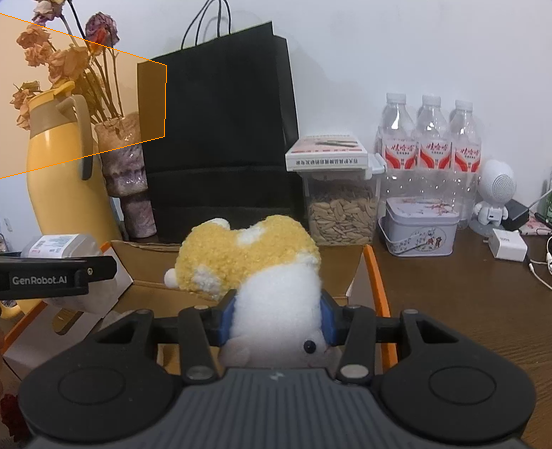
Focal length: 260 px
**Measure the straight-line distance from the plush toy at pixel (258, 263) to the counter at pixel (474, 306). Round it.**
Approximately 11 inches

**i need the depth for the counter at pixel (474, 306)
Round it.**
Approximately 9 inches

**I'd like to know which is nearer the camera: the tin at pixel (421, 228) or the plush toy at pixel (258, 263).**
The plush toy

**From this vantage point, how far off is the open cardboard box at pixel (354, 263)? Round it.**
Approximately 10 inches

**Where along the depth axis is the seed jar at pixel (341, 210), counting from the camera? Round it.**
Approximately 14 inches

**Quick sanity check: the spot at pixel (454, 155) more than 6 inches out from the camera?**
Yes

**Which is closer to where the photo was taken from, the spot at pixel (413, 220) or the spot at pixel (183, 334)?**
The spot at pixel (183, 334)

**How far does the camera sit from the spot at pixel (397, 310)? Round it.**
Approximately 10 inches

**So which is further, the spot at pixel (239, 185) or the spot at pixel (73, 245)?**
The spot at pixel (239, 185)

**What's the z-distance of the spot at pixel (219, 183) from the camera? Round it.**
Approximately 15 inches

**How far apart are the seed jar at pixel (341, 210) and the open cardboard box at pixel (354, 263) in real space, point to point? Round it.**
Approximately 4 inches

